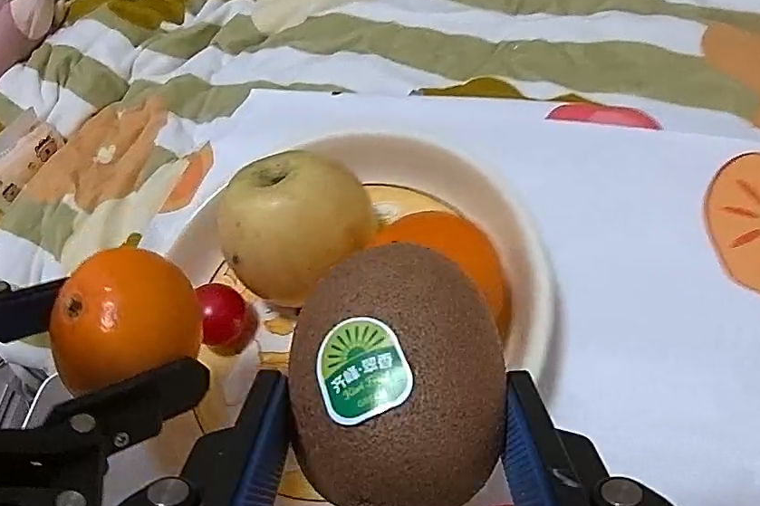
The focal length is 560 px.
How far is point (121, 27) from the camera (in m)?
0.845
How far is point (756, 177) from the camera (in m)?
0.234
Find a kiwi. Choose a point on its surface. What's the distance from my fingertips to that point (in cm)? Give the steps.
Where the fingertips would meet: pixel (393, 397), depth ≈ 12.9 cm
Kiwi: pixel (396, 395), depth ≈ 10.1 cm
Forward = object depth - fingertip depth = 10.1 - 12.9 = -2.8 cm
Right of the fingertips ≈ 0.0 cm
Down from the fingertips ≈ -0.9 cm
Straight-line distance = sqrt(forward^2 + right^2 + down^2) = sqrt((-2.8)^2 + 0.0^2 + (-0.9)^2) = 2.9 cm
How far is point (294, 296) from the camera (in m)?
0.240
